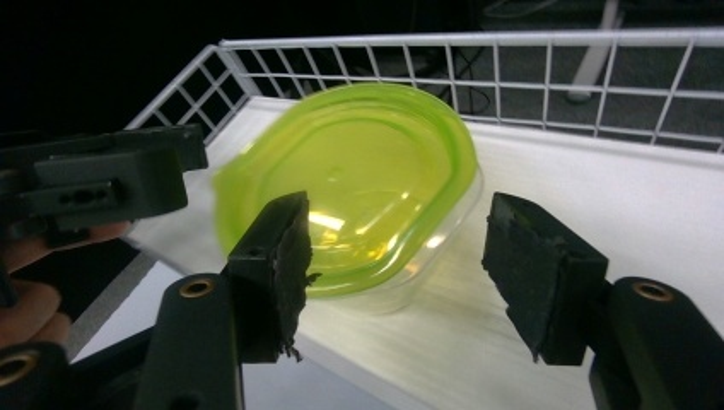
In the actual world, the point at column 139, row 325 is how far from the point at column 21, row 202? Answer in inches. approx. 16.8 inches
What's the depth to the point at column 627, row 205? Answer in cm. approx. 16.9 centimetres
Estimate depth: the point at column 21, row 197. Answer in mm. approx. 117 millimetres
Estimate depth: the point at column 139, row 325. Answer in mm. approx. 472 millimetres
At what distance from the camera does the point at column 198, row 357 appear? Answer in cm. approx. 5.3 centimetres
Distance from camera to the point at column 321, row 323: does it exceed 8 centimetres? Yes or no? yes
